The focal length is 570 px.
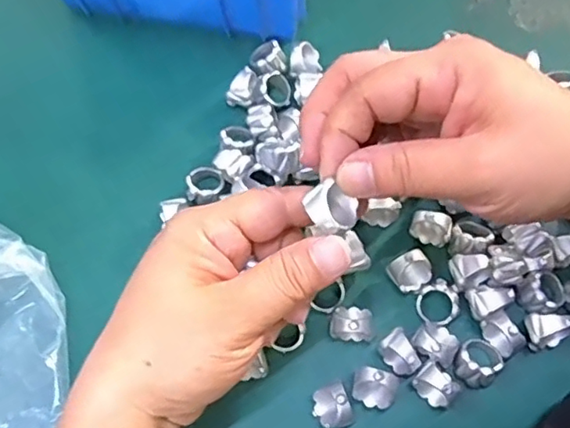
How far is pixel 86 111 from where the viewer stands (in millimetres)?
361

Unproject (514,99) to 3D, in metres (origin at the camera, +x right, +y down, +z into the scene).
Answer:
(0.080, -0.040, 0.198)

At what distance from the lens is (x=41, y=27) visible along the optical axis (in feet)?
1.308

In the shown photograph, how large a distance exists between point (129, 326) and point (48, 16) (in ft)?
0.924

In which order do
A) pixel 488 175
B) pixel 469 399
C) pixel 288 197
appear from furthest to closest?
pixel 469 399, pixel 288 197, pixel 488 175

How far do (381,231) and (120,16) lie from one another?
0.221m

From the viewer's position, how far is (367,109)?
0.215 m

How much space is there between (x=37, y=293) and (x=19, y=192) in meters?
0.061

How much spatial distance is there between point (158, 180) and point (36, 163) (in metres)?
0.073

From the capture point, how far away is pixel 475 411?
0.277 metres

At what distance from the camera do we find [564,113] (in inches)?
7.88

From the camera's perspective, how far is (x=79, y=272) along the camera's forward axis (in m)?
0.315

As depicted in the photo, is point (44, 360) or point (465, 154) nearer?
point (465, 154)

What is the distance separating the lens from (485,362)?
0.945ft

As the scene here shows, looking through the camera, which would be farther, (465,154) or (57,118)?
(57,118)

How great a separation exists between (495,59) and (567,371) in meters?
0.168

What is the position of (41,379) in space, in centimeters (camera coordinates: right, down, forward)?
(-12.4, 8.4, 29.3)

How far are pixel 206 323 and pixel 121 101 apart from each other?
8.12 inches

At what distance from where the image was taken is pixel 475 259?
0.290 m

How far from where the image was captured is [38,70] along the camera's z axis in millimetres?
384

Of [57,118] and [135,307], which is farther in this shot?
[57,118]

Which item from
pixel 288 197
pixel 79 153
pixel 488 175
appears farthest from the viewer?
pixel 79 153

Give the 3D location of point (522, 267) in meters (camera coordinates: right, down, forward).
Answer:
(0.120, 0.027, 0.285)
